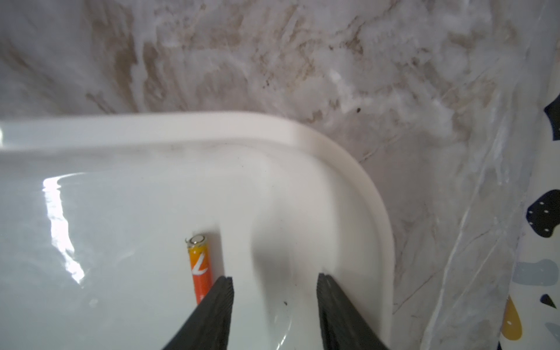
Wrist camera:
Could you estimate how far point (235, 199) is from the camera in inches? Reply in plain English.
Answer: About 4.3 inches.
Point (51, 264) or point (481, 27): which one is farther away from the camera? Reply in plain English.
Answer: Point (481, 27) is farther.
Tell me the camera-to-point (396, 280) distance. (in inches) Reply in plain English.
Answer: Point (396, 280) sits about 6.3 inches away.
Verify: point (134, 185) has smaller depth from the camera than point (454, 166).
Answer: yep
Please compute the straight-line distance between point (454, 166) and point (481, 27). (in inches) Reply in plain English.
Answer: Close to 3.6 inches.
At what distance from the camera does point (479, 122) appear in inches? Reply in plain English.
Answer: Roughly 6.0 inches from the viewpoint.
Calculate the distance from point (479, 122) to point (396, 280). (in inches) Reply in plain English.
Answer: It comes to 5.2 inches.
